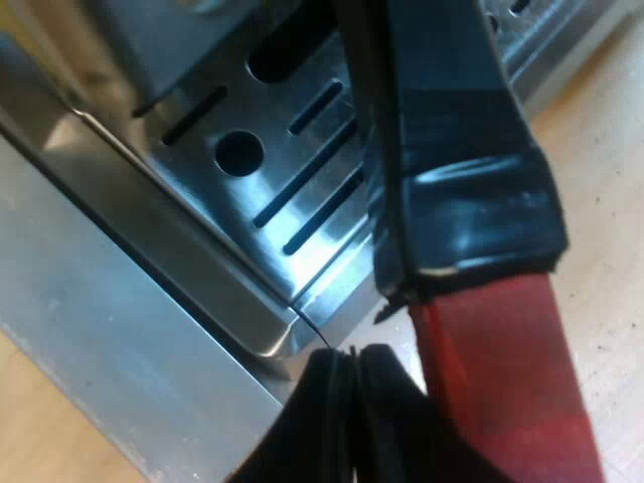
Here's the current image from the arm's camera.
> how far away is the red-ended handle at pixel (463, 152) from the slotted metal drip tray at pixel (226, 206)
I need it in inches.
5.9 inches
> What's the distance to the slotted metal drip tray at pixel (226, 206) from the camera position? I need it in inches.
9.0 inches
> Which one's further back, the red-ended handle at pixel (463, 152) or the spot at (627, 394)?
The spot at (627, 394)
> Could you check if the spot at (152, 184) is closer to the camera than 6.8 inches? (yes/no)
No
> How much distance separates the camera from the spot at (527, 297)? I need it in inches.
3.5 inches
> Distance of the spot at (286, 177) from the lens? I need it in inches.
9.1 inches
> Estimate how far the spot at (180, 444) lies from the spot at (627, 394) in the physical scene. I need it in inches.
7.8 inches
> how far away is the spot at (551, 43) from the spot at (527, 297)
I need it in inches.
8.0 inches
